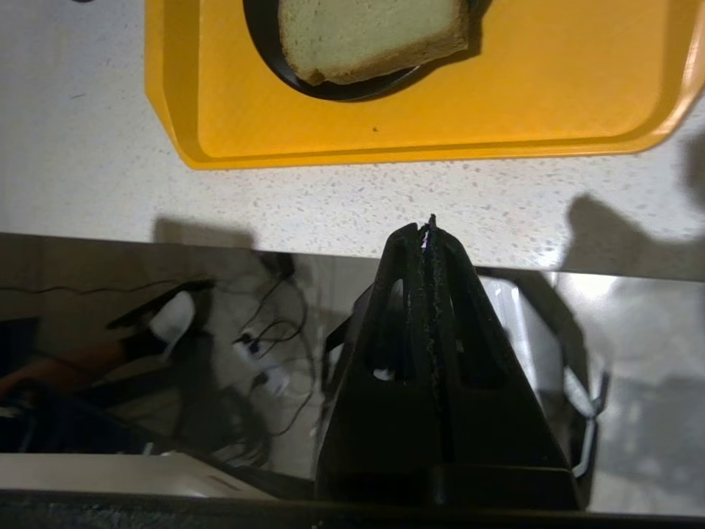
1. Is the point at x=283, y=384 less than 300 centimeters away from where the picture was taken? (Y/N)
Y
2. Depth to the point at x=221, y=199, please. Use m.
Depth: 0.411 meters.
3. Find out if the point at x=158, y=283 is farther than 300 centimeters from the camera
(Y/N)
N
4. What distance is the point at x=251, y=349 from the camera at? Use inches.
54.1 inches.
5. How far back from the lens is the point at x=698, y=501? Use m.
I'd say 0.839 meters.
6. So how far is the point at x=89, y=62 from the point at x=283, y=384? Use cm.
About 97.4 centimeters apart.
